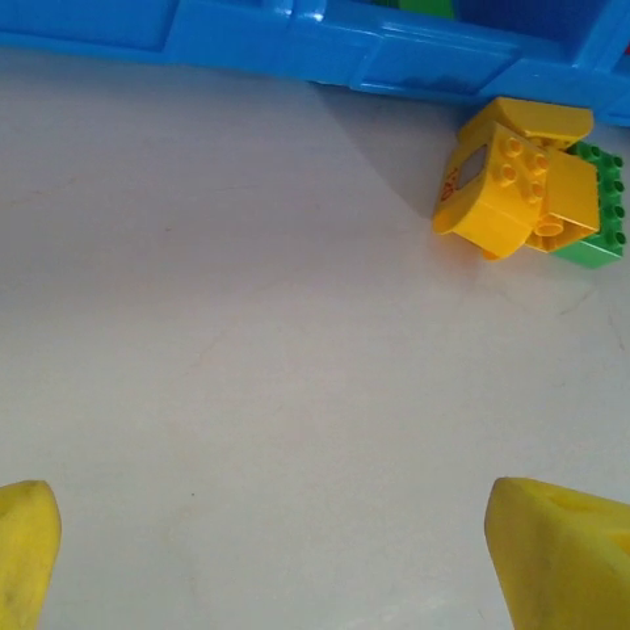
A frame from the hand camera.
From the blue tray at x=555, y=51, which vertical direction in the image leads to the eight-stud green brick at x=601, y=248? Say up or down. down
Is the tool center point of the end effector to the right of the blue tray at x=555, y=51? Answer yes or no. No.
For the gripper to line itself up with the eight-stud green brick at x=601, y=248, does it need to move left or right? right
